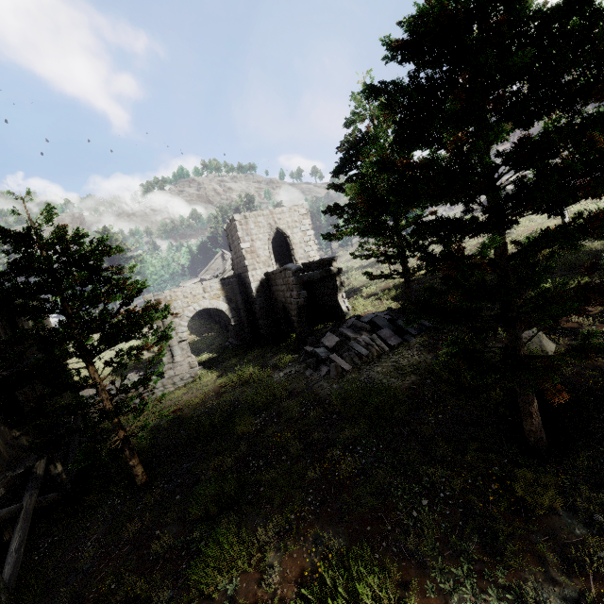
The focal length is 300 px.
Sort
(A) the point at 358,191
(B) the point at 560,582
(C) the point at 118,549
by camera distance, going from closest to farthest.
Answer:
(B) the point at 560,582 → (A) the point at 358,191 → (C) the point at 118,549

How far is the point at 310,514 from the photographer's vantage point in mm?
6578

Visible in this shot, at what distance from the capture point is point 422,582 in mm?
4859

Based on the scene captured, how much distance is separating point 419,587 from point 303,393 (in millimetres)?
7981

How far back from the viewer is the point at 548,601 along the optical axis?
13.8 feet

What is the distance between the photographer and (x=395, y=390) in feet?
33.3

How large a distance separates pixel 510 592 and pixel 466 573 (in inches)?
22.7

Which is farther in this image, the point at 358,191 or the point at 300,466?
the point at 300,466

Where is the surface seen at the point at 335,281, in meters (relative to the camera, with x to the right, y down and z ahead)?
(2.19, -1.33, 19.73)

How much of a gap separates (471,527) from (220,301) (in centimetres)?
2109

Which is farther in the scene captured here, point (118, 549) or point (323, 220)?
point (323, 220)

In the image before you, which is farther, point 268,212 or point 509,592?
point 268,212

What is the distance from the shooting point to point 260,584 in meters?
5.56

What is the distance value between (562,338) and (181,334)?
70.7 ft

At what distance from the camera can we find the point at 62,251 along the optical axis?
907 centimetres

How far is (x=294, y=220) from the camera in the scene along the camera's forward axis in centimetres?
2353

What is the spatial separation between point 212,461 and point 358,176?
14.4 m

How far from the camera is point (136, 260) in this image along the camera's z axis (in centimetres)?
4597

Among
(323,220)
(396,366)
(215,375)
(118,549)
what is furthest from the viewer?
(323,220)

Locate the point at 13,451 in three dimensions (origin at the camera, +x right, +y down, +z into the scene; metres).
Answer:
(-9.20, 4.78, 9.64)

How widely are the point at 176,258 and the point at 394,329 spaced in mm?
76571

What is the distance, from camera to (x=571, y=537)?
15.3ft

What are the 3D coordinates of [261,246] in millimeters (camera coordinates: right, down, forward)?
(-2992, -4119, 22531)
